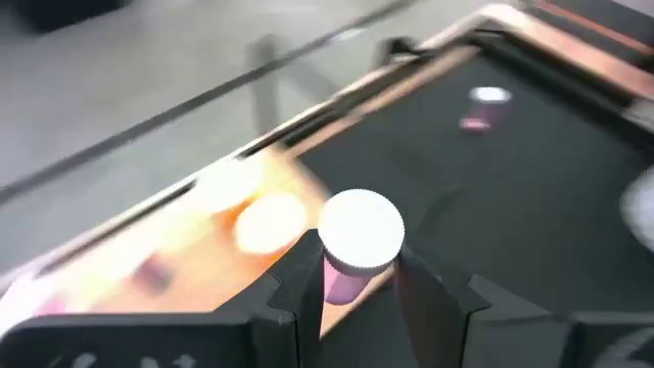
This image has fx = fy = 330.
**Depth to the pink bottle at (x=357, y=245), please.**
The pink bottle at (x=357, y=245) appears at a camera distance of 3.6 in.

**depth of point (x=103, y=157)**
Seen from the camera, point (x=103, y=157) lies at a depth of 58.0 in.

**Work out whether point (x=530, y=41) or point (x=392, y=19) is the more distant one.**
Comparing point (x=392, y=19) and point (x=530, y=41), the more distant object is point (x=392, y=19).

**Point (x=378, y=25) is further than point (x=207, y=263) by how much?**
Taking point (x=207, y=263) as the reference, point (x=378, y=25) is farther away by 69.8 in.

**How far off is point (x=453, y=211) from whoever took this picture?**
As far as I can tell, point (x=453, y=211) is 15.5 in from the camera.

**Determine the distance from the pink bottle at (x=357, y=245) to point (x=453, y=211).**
The actual distance between the pink bottle at (x=357, y=245) and point (x=453, y=211) is close to 13.1 in.

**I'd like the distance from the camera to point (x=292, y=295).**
The z-distance from the camera to point (x=292, y=295) is 2.5 in.

